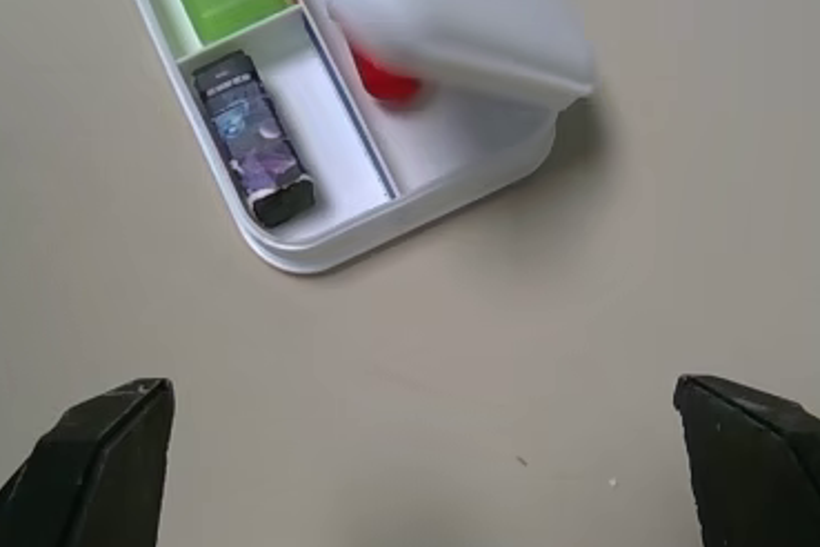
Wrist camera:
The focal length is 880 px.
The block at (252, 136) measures 0.6 in across.
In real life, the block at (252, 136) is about 1.8 in long.
